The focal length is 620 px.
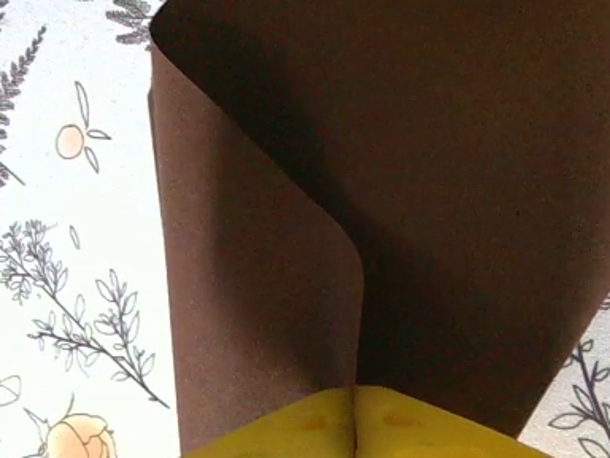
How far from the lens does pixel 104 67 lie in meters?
0.137

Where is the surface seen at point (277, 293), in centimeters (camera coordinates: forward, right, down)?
(10.8, -0.5, 1.1)

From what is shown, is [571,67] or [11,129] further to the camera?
[11,129]

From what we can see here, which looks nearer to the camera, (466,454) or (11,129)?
(466,454)

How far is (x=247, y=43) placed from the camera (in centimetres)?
11.6

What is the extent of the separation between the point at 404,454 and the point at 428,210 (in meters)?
0.039

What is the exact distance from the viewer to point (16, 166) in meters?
0.148

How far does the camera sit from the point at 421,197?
3.85 inches

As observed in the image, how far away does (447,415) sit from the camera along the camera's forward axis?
0.263ft

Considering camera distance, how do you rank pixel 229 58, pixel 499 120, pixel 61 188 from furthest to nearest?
pixel 61 188 > pixel 229 58 > pixel 499 120

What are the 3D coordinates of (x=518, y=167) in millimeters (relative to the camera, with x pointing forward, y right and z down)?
(91, 32, -9)

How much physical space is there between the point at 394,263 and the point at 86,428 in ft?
0.247

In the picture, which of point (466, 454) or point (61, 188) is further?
point (61, 188)

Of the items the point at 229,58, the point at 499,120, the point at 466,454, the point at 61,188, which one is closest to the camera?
the point at 466,454

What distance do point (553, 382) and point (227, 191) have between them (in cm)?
6.3

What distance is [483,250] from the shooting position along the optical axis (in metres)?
0.093

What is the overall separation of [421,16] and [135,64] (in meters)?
0.065

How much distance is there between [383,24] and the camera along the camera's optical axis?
0.337 ft

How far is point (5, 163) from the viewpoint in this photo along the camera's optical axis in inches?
5.90

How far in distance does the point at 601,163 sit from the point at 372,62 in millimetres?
40

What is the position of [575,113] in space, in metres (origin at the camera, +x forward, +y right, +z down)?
(0.087, 0.040, -0.017)

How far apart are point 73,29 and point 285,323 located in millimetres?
87

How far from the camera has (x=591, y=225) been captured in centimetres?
8.6
